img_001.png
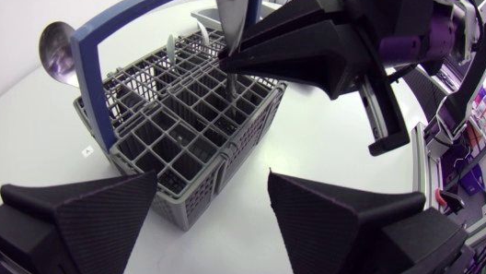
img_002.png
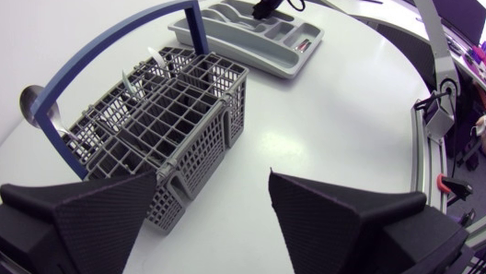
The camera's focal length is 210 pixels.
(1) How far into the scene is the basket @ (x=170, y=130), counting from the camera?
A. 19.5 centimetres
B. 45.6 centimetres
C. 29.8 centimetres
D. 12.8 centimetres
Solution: A. 19.5 centimetres
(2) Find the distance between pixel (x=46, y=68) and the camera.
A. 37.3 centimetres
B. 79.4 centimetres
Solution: A. 37.3 centimetres
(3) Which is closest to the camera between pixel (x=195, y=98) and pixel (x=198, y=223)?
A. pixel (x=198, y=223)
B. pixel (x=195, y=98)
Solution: B. pixel (x=195, y=98)
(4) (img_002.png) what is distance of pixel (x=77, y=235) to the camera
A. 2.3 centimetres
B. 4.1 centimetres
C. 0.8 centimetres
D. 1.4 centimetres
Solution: B. 4.1 centimetres
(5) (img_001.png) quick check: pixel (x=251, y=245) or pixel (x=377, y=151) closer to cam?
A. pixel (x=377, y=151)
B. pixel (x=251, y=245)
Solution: A. pixel (x=377, y=151)
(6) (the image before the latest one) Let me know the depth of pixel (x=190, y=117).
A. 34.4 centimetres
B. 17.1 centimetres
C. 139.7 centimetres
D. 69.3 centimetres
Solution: B. 17.1 centimetres
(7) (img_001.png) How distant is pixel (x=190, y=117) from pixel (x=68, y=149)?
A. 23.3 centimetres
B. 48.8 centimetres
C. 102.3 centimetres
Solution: A. 23.3 centimetres
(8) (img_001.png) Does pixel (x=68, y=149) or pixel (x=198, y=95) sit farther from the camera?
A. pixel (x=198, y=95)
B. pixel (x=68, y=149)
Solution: B. pixel (x=68, y=149)
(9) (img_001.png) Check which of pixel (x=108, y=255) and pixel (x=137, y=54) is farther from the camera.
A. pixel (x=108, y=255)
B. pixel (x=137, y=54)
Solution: B. pixel (x=137, y=54)
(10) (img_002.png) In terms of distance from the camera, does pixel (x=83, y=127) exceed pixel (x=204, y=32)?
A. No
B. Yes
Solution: A. No
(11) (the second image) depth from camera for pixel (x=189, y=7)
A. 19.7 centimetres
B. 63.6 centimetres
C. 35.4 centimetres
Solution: A. 19.7 centimetres
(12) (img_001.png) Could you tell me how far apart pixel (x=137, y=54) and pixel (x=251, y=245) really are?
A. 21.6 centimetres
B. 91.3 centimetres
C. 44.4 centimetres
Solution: C. 44.4 centimetres
